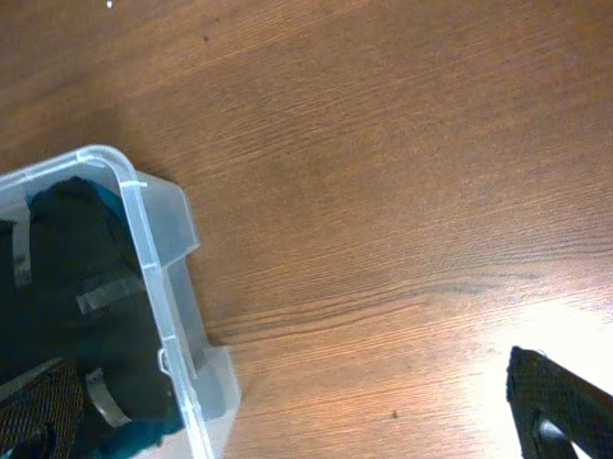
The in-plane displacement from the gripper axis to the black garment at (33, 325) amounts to 17.0 cm to the left and 11.0 cm down.
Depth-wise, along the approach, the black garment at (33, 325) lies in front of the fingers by 15.9 cm.
